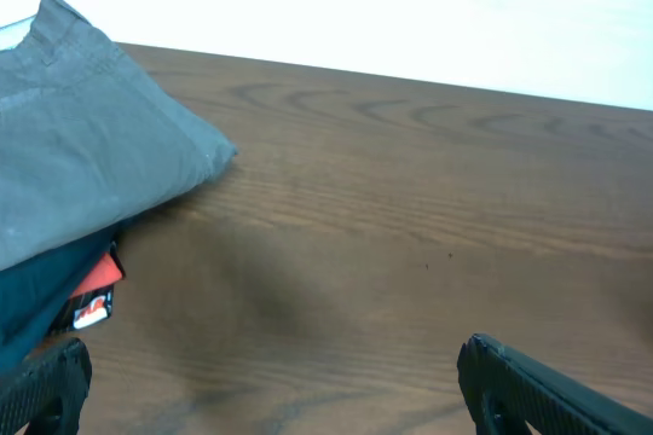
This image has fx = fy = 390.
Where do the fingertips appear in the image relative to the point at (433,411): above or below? The fingertips appear above the point at (433,411) in the image.
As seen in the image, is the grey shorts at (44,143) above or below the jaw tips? In the image, the grey shorts at (44,143) is above the jaw tips.
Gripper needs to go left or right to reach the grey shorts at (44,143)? Hmm, left.
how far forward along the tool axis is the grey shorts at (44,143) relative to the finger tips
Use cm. The grey shorts at (44,143): 24 cm.
